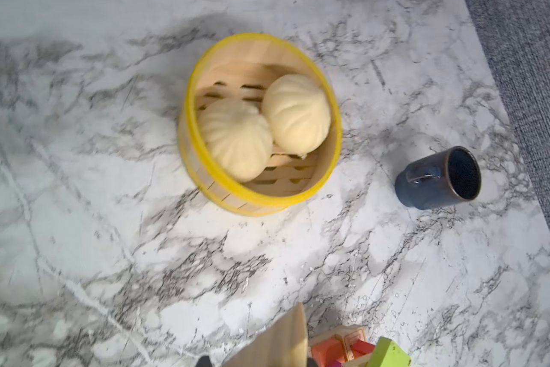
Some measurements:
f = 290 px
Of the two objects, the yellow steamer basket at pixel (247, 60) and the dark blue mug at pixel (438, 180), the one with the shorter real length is the dark blue mug.
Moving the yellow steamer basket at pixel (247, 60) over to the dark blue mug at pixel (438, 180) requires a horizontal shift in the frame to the right.
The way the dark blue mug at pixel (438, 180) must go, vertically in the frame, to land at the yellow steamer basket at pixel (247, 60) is up.
